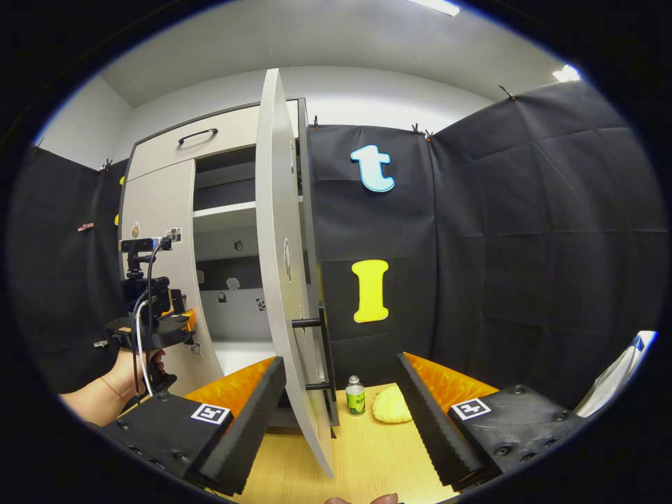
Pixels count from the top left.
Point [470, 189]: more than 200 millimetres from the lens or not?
yes
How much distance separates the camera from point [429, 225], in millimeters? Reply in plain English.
549 millimetres.
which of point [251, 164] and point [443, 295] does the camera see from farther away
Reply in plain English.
My answer is point [443, 295].
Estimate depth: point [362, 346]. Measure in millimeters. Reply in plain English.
About 501 millimetres from the camera.
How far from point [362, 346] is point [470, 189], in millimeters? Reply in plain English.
Close to 505 millimetres.
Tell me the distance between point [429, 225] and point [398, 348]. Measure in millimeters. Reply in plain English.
~375 millimetres
